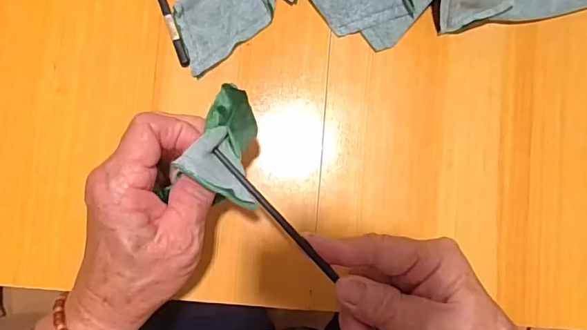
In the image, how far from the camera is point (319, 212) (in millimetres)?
355

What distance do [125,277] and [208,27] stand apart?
19.9 cm

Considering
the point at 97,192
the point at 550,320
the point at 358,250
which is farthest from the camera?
the point at 550,320

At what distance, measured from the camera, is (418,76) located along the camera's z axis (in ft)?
1.195

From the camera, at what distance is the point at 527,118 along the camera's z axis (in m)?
0.365

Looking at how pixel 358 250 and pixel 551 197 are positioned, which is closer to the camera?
pixel 358 250

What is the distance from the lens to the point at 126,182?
0.254 meters

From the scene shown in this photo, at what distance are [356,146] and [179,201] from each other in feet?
0.495

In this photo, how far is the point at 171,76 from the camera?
0.360 meters

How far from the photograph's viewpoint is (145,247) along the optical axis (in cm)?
25.3

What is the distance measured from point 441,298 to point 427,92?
0.547 feet

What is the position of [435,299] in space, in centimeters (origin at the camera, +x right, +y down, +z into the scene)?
(8.2, 7.8, 26.9)

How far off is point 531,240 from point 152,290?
0.925 ft

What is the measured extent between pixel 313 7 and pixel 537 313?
0.959 ft

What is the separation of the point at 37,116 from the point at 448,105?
32.0 centimetres

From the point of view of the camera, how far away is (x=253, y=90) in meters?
0.361

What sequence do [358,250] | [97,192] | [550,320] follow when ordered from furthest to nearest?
[550,320] → [358,250] → [97,192]

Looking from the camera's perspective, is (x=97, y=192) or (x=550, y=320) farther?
(x=550, y=320)

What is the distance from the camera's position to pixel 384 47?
1.188 feet

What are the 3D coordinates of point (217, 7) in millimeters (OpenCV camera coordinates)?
(-59, -121, 356)

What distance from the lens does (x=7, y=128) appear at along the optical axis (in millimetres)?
357

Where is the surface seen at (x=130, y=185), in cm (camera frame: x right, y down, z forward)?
(-8.9, 1.1, 25.4)

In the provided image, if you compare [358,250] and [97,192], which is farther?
[358,250]
